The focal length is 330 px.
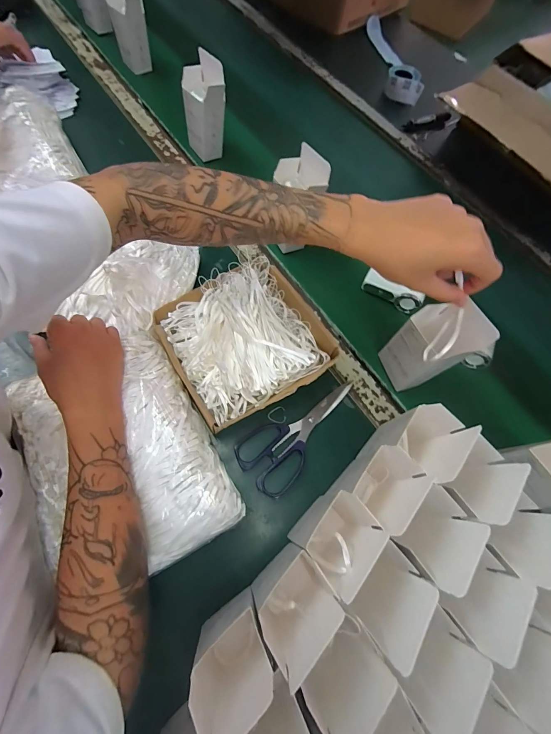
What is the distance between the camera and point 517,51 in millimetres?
605

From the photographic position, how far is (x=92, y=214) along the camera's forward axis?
9.91 inches

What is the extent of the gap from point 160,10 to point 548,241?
1.122 metres

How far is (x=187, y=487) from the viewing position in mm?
361

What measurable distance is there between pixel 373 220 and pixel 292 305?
217mm

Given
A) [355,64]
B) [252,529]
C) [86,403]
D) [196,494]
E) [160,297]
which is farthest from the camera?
[355,64]

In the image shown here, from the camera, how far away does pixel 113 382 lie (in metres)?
0.339

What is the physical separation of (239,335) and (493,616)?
14.19 inches

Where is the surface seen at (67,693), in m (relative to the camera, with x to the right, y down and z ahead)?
(-0.152, 0.235, 0.246)

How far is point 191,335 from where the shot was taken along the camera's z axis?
0.471 m

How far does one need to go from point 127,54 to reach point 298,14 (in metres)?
0.487

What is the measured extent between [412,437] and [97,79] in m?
0.926

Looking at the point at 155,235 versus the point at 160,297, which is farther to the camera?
the point at 160,297

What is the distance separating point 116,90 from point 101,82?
4.2 centimetres

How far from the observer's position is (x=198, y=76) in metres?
0.532

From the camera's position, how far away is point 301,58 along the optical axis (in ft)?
2.580

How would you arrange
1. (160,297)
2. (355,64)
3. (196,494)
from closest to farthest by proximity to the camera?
(196,494), (160,297), (355,64)

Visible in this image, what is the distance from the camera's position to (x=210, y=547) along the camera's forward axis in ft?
1.337

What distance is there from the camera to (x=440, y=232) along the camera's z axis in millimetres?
276

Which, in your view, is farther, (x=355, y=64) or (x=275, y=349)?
(x=355, y=64)

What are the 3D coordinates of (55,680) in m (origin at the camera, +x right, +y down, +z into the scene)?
(-0.165, 0.233, 0.252)

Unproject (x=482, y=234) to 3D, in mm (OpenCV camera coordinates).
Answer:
(173, -113, 282)

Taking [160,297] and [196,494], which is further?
[160,297]
